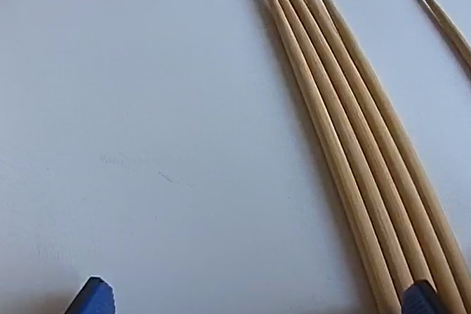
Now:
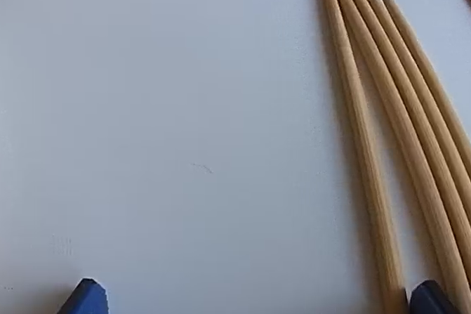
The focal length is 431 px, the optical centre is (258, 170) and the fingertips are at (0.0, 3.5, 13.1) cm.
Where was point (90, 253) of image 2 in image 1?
[76, 257]
